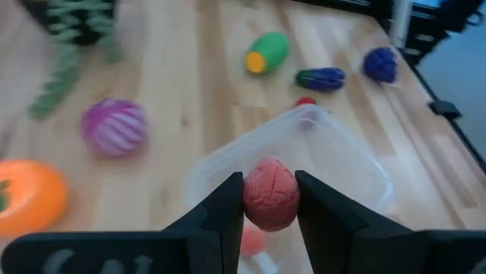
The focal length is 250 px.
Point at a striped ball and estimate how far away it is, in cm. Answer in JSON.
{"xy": [114, 122], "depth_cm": 20.5}
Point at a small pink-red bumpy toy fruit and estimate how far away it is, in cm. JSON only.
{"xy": [270, 186], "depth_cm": 8.9}
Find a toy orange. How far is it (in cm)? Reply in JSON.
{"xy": [33, 183], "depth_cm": 16.4}
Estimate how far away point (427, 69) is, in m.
0.696
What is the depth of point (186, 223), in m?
0.062
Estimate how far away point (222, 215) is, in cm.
6.7
